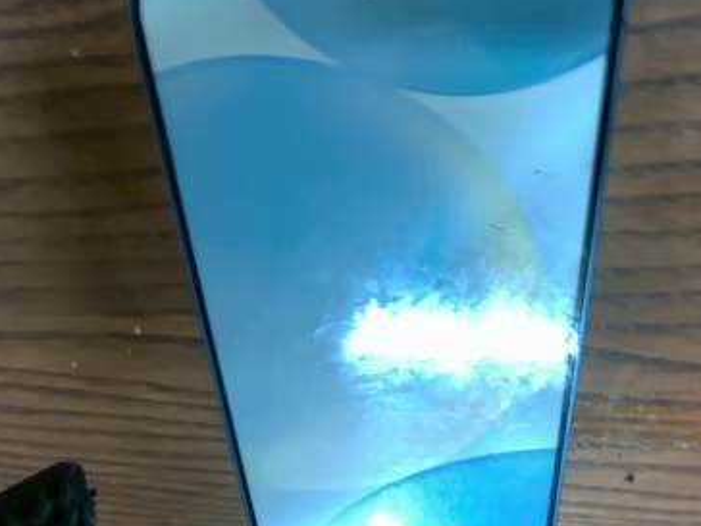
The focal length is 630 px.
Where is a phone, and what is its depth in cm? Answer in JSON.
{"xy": [382, 70], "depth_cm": 9.9}
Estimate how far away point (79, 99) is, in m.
0.112
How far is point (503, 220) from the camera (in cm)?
11.2
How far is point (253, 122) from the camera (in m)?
0.104
